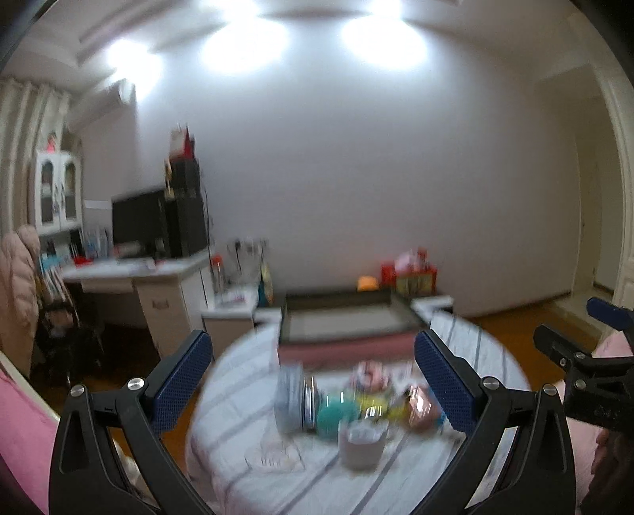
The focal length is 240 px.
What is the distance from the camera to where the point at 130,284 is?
1.03m

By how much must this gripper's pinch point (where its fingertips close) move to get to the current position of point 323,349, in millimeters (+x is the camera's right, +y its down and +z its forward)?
(21, 114, 263)

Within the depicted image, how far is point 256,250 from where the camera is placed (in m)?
1.55

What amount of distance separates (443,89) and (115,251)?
287.7cm

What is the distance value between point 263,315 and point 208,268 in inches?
17.90

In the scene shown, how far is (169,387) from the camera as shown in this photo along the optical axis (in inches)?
2.82

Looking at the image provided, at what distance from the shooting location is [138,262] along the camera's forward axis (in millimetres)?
1268

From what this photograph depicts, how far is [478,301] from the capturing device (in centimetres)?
168.1

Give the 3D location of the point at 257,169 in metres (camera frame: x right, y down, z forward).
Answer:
(-0.344, -0.581, 1.452)

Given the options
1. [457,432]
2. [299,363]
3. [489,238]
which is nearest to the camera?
[457,432]

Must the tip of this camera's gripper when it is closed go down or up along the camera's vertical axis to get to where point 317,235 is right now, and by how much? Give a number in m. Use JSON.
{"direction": "up", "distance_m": 0.198}

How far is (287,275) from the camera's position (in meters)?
1.61

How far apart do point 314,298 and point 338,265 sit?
995 mm

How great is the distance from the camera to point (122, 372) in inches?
47.29

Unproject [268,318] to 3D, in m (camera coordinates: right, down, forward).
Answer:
(-0.227, 0.307, 1.267)

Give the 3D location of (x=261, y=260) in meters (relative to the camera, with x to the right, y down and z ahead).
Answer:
(-0.322, -0.002, 1.562)

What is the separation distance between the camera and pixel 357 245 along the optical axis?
5.138 ft

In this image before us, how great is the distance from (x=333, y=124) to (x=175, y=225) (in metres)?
1.14

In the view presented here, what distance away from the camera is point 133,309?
171.5 cm

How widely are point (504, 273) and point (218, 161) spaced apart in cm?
241.9

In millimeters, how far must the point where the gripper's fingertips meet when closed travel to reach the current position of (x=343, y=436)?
172

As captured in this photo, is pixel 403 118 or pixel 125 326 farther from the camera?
pixel 125 326

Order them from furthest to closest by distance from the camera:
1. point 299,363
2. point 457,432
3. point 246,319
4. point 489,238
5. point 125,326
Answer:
point 125,326
point 489,238
point 246,319
point 299,363
point 457,432

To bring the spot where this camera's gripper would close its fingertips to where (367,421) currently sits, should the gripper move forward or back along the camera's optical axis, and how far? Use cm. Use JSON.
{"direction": "forward", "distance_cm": 12.7}

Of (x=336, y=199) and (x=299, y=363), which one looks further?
(x=336, y=199)

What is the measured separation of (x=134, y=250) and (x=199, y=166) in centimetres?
81.7

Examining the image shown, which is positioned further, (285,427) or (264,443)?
(285,427)
